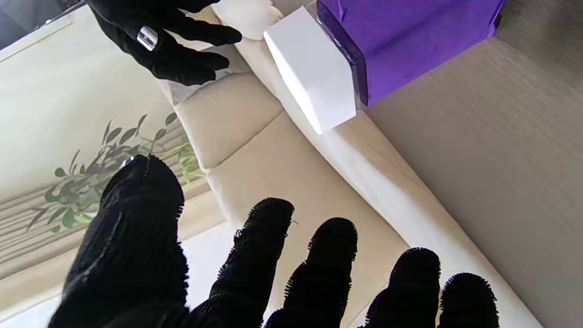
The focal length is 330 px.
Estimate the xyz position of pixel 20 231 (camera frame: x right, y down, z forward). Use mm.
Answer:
(-495, 123, 574)

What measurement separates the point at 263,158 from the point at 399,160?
0.790 ft

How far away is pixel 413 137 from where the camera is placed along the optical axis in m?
0.458

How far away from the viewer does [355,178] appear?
52.3cm

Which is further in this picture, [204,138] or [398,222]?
[204,138]

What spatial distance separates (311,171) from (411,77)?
1.185 feet

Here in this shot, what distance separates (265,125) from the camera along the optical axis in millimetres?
683

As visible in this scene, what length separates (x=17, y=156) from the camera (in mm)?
701

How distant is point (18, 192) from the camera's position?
2.088 feet

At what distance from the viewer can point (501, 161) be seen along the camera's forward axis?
0.961 feet

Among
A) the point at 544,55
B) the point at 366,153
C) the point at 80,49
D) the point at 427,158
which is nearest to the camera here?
the point at 544,55

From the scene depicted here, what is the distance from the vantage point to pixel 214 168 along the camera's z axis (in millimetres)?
615

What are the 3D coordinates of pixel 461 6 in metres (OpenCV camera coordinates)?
(0.093, -0.087, 0.181)

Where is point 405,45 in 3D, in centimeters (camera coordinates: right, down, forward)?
(6.4, -6.7, 18.7)

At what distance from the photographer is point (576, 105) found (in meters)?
0.194

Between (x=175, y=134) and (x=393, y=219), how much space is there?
1.536 ft

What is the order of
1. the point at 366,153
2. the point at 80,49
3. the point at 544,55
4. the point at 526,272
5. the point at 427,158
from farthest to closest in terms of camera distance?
the point at 80,49
the point at 366,153
the point at 427,158
the point at 526,272
the point at 544,55

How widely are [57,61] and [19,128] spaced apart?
0.205 meters

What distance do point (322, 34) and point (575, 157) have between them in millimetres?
180

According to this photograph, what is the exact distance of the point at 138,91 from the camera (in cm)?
77.4

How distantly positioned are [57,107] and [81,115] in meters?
0.078

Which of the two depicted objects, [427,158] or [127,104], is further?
[127,104]

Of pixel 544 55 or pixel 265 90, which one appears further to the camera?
pixel 265 90
